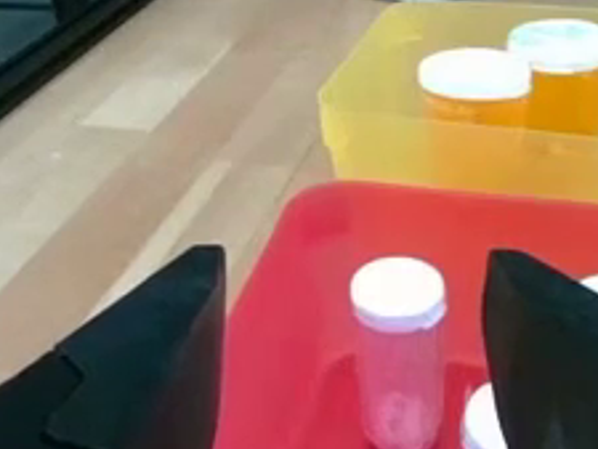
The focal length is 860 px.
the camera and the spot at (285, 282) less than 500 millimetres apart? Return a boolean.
True

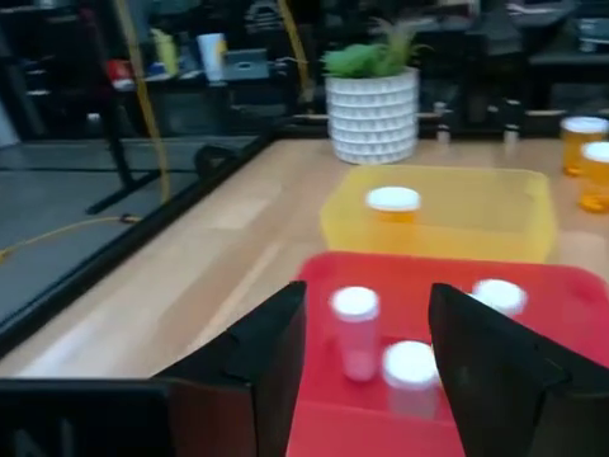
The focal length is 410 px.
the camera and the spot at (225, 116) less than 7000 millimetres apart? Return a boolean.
True

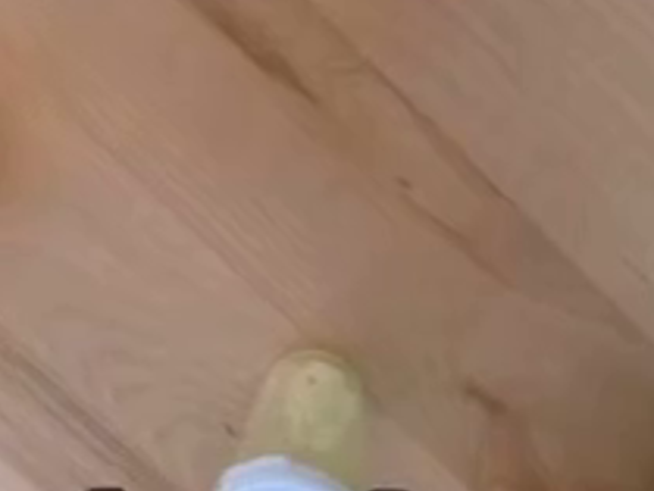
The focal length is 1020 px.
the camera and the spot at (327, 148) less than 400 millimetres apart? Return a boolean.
True

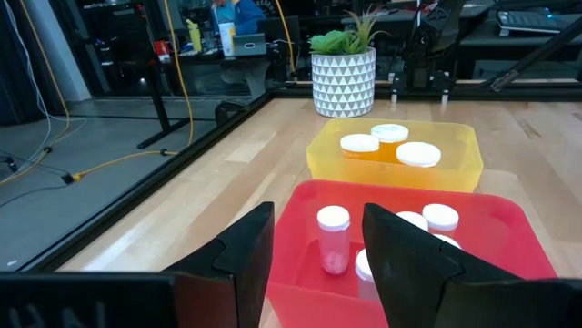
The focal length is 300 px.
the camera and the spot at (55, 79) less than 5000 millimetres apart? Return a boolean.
True

